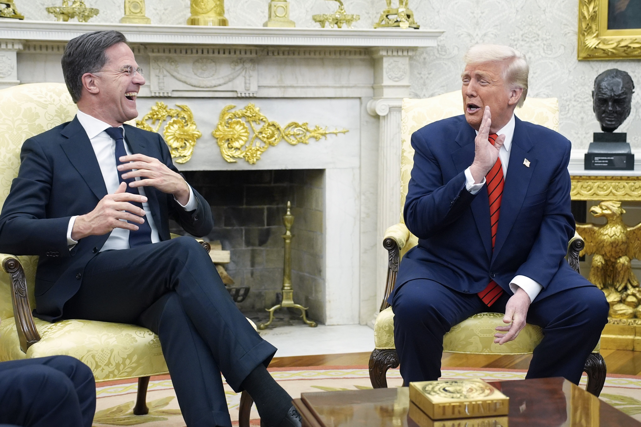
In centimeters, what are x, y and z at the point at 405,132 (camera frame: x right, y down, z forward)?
(31, -30, 264)

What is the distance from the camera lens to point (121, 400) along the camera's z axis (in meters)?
2.60

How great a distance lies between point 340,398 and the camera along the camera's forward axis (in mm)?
1444

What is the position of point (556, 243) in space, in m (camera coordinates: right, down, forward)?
(0.69, 0.09, 2.09)

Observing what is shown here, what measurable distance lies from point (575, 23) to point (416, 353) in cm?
257

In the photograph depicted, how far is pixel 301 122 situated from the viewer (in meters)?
3.59

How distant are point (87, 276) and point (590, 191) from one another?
2314 mm

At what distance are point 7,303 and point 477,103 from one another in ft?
5.00

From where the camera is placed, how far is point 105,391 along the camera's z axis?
8.86 ft

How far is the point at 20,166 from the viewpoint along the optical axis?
209 cm

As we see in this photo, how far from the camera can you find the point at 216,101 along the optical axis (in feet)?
11.4

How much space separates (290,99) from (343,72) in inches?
11.9

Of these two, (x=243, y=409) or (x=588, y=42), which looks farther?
(x=588, y=42)

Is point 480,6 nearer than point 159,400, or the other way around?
point 159,400

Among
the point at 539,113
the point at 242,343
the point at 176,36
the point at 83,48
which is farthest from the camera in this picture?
the point at 176,36

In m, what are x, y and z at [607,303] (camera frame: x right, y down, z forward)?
(0.77, 0.24, 1.93)

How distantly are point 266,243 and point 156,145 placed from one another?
5.89 feet

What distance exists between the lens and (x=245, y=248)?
4016 mm

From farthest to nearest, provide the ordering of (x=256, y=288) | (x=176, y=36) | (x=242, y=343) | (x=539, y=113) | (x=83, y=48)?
1. (x=256, y=288)
2. (x=176, y=36)
3. (x=539, y=113)
4. (x=83, y=48)
5. (x=242, y=343)

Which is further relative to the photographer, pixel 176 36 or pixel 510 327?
pixel 176 36

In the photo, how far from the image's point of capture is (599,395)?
7.26 ft

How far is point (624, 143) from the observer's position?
3.36 m

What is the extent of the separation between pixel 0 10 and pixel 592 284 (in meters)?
2.64
